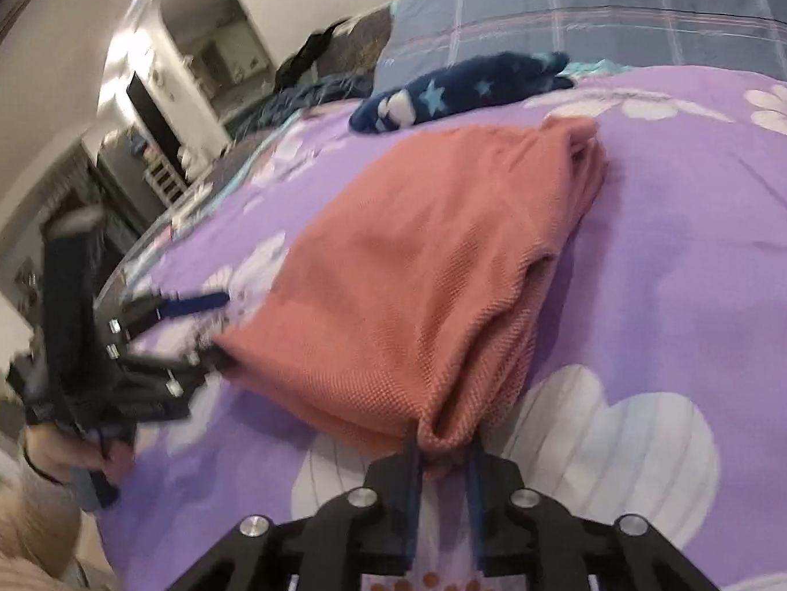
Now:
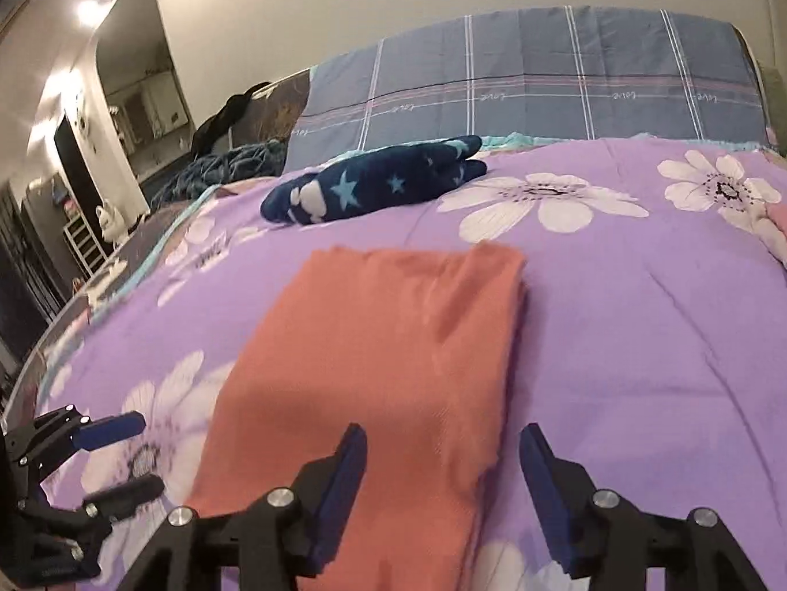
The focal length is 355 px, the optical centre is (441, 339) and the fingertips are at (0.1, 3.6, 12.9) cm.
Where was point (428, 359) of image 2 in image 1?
[501, 202]
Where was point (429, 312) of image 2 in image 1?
[507, 168]
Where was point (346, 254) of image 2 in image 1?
[432, 135]
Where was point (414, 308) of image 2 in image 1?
[492, 166]
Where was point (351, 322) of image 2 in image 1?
[434, 178]
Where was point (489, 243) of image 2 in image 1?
[572, 117]
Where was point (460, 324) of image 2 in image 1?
[536, 173]
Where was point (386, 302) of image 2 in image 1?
[465, 162]
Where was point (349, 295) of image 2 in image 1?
[430, 163]
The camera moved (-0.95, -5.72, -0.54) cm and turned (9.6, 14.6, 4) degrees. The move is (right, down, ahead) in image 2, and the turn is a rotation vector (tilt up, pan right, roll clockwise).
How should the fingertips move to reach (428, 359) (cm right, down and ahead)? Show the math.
Match in image 1: (501, 202)
Lens distortion: too large to triangulate
Depth by eye ≈ 19.9 cm
Right of the camera = (x − centre x) × depth ÷ focal length = (428 − 441) × 19.9 ÷ 355 = -0.7 cm
Down from the camera = (y − centre y) × depth ÷ focal length = (359 − 339) × 19.9 ÷ 355 = 1.1 cm
From the fingertips = (right, down, depth) − fingertips = (-0.7, 1.1, 19.9) − (0.1, 3.6, 12.9) = (-0.8, -2.5, 7.0) cm
Between the fingers? no
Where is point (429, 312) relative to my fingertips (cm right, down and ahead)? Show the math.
Match in image 1: (507, 168)
Lens distortion: too large to triangulate
Depth by eye ≈ 22.8 cm
Right of the camera = (x − centre x) × depth ÷ focal length = (429 − 441) × 22.8 ÷ 355 = -0.8 cm
Down from the camera = (y − centre y) × depth ÷ focal length = (312 − 339) × 22.8 ÷ 355 = -1.7 cm
From the fingertips = (right, down, depth) − fingertips = (-0.8, -1.7, 22.8) − (0.1, 3.6, 12.9) = (-0.9, -5.3, 9.9) cm
Between the fingers? no
